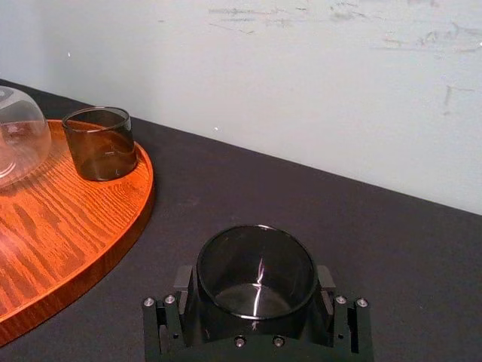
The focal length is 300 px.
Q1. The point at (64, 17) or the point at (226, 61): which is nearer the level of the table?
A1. the point at (226, 61)

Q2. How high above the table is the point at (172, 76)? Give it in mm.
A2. 74 millimetres

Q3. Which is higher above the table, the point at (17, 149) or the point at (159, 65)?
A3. the point at (159, 65)

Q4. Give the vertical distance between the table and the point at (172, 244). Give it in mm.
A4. 0 millimetres

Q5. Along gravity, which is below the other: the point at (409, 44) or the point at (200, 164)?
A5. the point at (200, 164)

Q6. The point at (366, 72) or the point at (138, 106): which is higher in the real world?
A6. the point at (366, 72)

